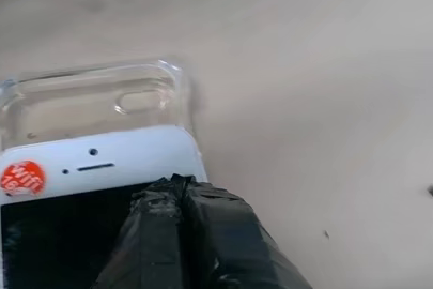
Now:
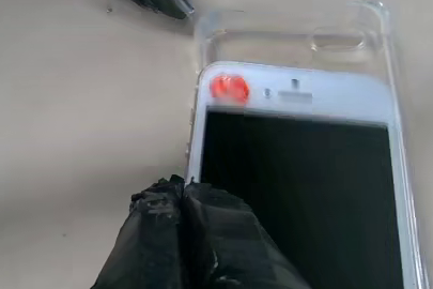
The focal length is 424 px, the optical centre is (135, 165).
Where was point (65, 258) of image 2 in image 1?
out of view
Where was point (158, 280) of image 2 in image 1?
on the gripper
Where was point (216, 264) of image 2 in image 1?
on the gripper
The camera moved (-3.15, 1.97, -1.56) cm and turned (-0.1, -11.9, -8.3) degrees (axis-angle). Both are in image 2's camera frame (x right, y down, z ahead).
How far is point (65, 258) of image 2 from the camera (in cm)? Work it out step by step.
In image 1: out of view, so can't triangulate
Depth ≈ 12.4 cm
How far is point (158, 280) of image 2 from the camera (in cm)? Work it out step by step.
In image 1: it moves with the camera, so can't triangulate
Depth ≈ 6.1 cm
